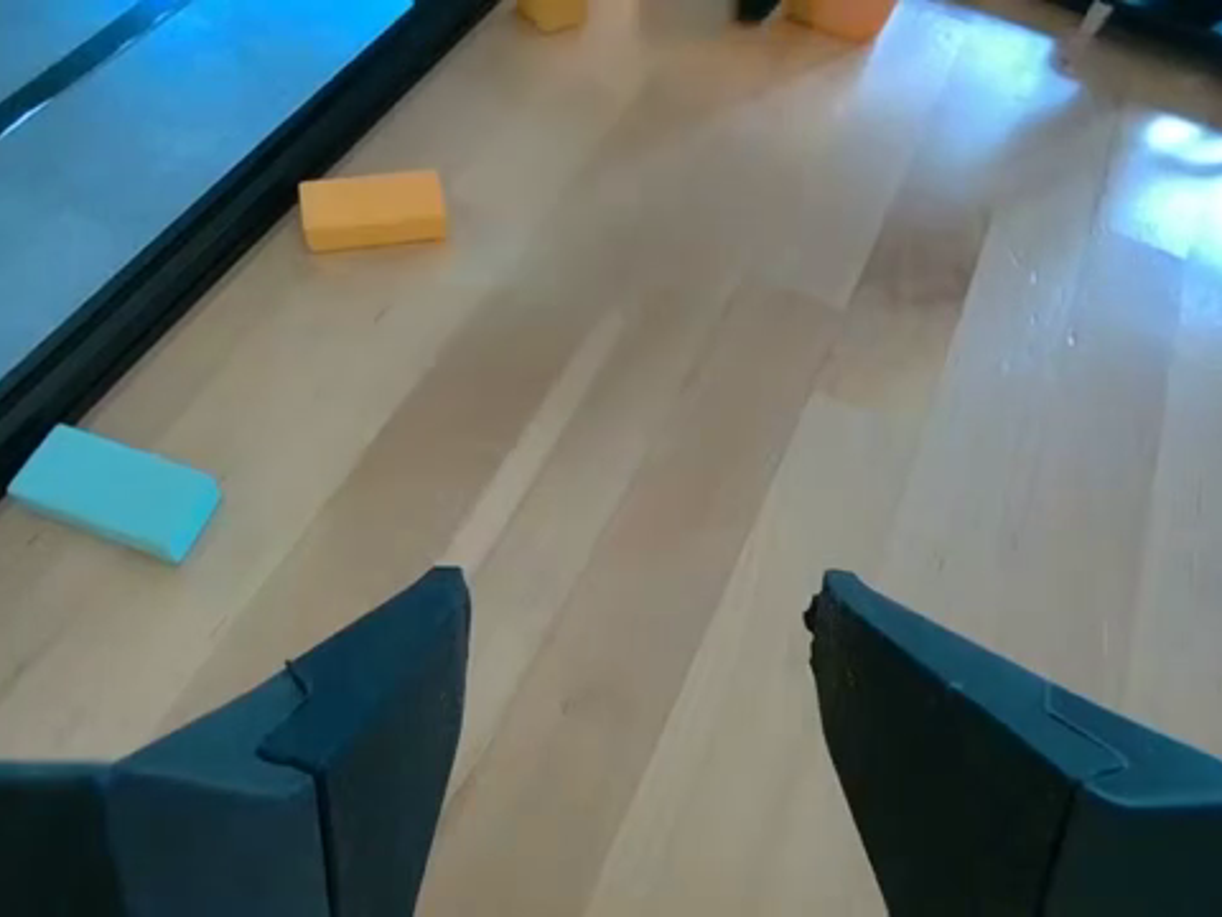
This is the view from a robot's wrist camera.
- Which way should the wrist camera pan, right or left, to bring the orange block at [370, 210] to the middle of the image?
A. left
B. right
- A
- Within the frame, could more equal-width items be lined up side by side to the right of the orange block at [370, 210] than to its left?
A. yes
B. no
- A
